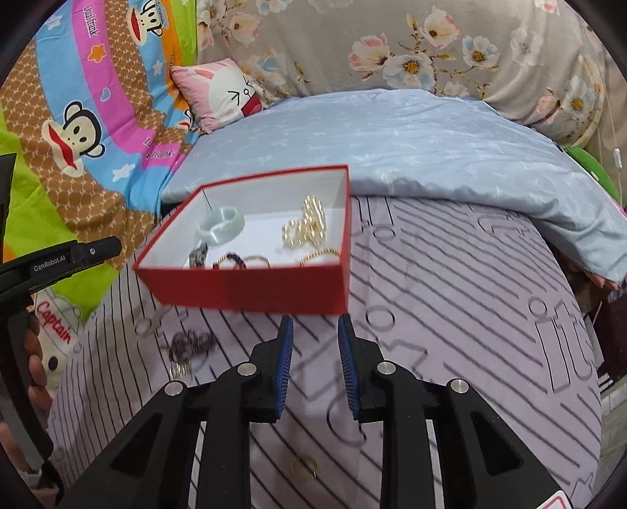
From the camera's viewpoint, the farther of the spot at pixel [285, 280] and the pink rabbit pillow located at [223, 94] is the pink rabbit pillow located at [223, 94].
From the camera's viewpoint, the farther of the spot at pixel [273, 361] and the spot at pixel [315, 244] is the spot at pixel [315, 244].
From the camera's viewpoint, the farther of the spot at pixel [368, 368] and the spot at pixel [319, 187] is the spot at pixel [319, 187].
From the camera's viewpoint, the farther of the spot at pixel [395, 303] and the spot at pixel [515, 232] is the spot at pixel [515, 232].
